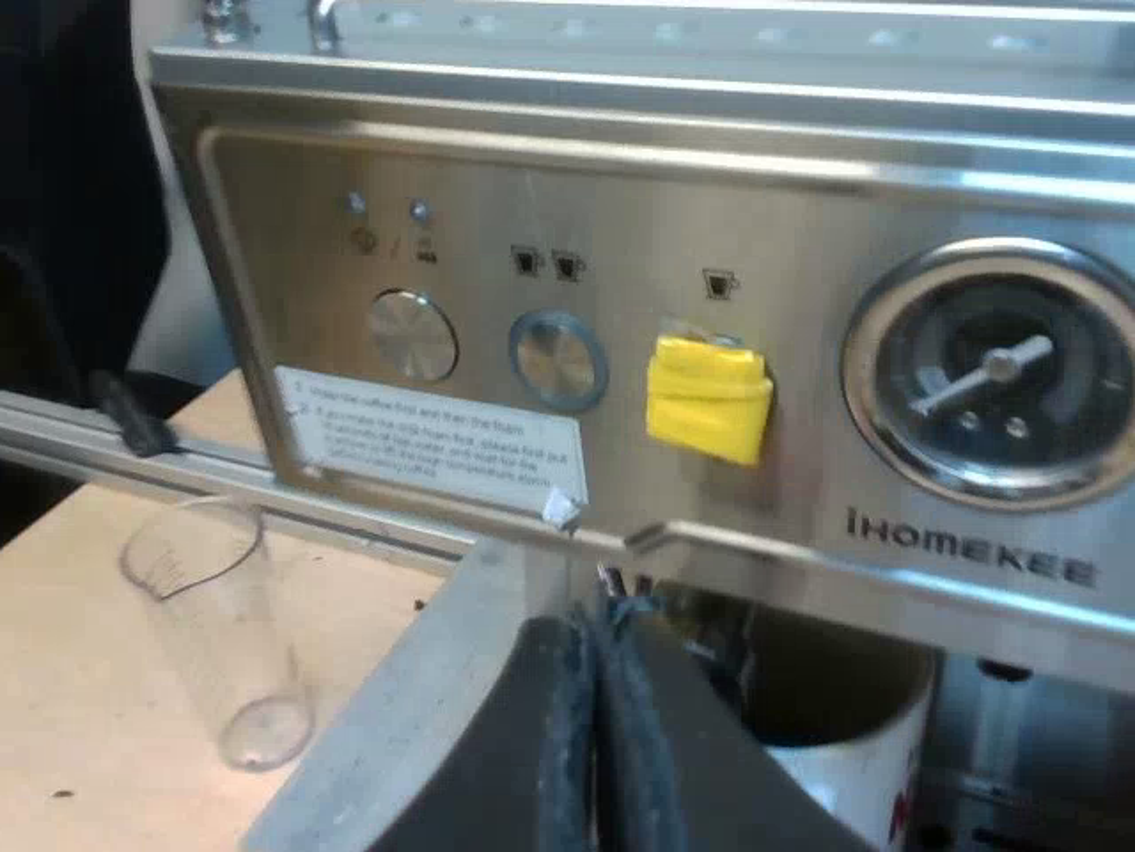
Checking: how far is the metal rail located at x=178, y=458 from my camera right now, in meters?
Approximately 0.654 m.
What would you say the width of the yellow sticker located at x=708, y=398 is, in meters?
roughly 0.022 m
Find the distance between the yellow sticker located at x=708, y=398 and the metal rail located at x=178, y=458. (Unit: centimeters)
Around 53.9 cm, point to point.
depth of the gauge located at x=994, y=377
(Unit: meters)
The gauge located at x=994, y=377 sits about 0.167 m away.
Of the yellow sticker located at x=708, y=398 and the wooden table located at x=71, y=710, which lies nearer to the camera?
Closer: the yellow sticker
